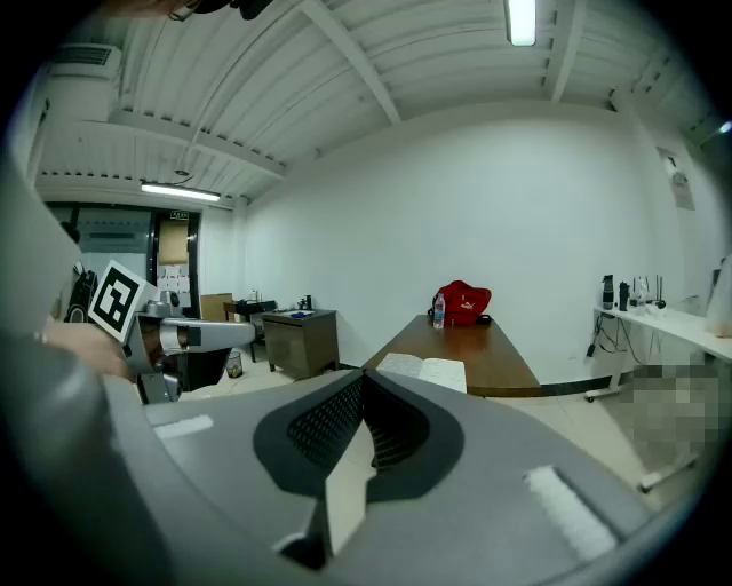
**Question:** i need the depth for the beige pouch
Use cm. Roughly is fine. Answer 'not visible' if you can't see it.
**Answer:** not visible

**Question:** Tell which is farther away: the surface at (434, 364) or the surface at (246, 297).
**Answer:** surface at (246, 297)

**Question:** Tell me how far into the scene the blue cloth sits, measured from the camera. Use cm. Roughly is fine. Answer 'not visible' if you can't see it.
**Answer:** not visible

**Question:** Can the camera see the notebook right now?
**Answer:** Yes.

